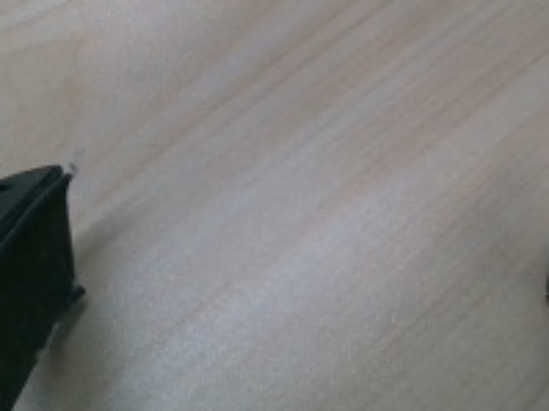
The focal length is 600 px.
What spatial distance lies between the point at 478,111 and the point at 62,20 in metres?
0.094

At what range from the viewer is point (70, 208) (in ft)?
0.375

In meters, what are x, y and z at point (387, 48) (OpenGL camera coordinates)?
(0.025, 0.035, -0.131)

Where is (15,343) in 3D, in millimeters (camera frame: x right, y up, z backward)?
(-33, -17, -76)

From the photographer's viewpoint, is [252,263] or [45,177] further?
[252,263]

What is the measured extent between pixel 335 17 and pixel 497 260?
63 millimetres

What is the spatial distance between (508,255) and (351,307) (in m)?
0.031

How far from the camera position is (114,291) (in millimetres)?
108

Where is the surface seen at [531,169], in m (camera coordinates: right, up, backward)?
(0.050, 0.007, -0.120)

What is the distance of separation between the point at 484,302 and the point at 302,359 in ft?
0.112

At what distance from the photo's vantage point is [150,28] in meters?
0.131

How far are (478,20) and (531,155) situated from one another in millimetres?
35

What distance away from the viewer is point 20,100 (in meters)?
0.122

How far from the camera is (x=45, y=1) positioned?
133 mm

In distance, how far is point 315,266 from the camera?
0.363ft

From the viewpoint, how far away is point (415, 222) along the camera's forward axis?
115mm

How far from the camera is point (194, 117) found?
122 millimetres

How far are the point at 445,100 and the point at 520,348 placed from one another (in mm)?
51

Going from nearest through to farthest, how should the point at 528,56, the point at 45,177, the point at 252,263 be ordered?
1. the point at 45,177
2. the point at 252,263
3. the point at 528,56

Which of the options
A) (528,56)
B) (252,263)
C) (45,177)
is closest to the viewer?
(45,177)

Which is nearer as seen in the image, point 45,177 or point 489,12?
point 45,177

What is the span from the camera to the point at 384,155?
120 millimetres
